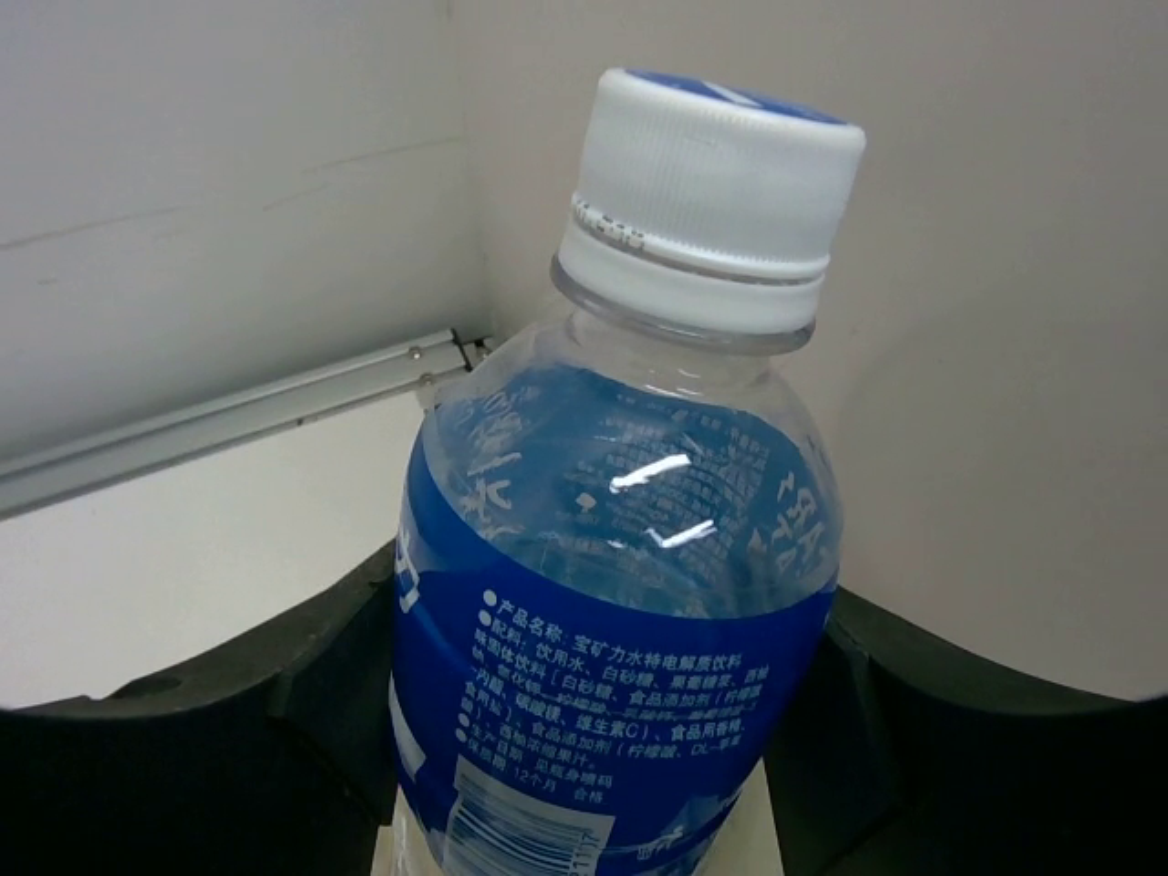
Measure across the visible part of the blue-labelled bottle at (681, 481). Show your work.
Actual size ≈ 5.3 cm
Edges: (410, 466), (835, 491)
Size in pixels = √((835 - 410)² + (491 - 466)²) = 426 px
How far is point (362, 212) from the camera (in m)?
0.492
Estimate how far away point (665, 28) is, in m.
0.263
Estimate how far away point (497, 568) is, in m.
0.077
